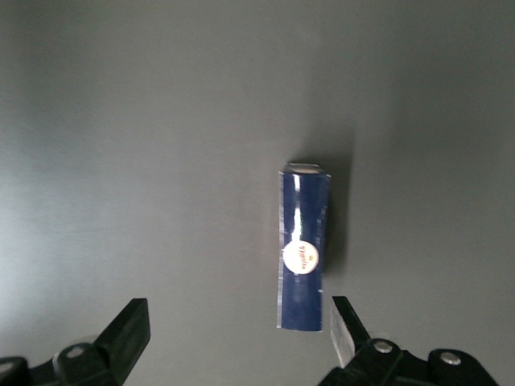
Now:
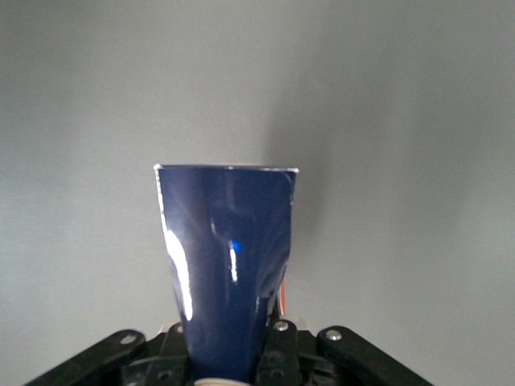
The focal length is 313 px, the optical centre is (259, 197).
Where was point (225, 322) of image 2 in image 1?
moved
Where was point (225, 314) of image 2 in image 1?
moved
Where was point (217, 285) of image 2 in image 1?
moved
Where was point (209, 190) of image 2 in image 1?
moved
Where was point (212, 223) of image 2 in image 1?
moved
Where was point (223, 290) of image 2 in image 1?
moved
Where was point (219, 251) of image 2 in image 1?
moved
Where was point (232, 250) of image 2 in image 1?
moved
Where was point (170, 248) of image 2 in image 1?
moved
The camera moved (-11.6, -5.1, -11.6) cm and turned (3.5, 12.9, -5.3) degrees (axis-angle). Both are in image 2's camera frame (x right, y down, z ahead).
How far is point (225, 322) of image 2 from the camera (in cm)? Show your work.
In image 1: it moved, so can't triangulate
Depth by eye ~ 11.5 cm
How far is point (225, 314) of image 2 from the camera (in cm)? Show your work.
In image 1: it moved, so can't triangulate
Depth by eye ~ 11.5 cm
